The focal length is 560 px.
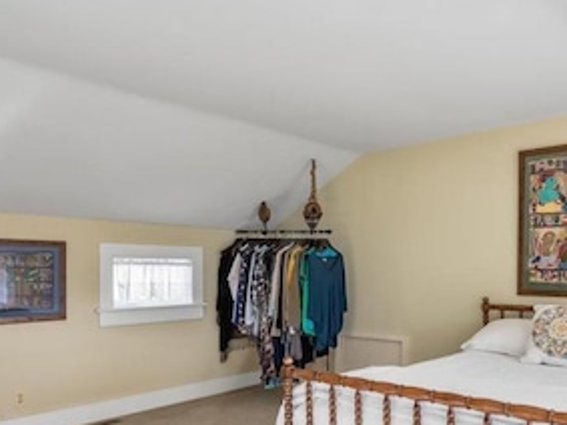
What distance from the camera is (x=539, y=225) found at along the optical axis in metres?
3.92

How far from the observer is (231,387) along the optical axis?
5.62m

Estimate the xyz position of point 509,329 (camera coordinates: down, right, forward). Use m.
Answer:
(0.79, 1.53, 3.60)

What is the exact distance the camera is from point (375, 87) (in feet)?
11.3

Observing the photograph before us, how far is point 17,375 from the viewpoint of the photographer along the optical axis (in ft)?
14.2

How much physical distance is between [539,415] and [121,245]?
3.99 meters

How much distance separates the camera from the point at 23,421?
430cm

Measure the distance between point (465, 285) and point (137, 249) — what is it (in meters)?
2.82

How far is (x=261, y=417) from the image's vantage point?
455 centimetres

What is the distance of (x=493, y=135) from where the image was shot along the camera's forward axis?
14.1 ft

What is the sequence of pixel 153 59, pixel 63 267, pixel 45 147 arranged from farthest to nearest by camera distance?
pixel 63 267 > pixel 45 147 > pixel 153 59

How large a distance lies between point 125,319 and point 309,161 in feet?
7.00

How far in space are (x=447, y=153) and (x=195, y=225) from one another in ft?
7.91

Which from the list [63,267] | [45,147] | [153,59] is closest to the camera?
[153,59]

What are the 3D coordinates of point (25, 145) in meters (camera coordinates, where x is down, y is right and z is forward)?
(-0.40, -1.61, 3.85)

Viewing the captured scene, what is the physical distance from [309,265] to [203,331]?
52.6 inches

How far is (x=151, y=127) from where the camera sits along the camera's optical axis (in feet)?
13.5

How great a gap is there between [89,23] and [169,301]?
316 centimetres

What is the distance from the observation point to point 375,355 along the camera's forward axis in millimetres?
4938

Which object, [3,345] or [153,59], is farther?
[3,345]

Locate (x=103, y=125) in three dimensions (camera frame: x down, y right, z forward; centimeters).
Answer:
(-54, -115, 392)

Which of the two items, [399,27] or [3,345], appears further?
[3,345]

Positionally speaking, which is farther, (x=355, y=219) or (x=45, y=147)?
(x=355, y=219)
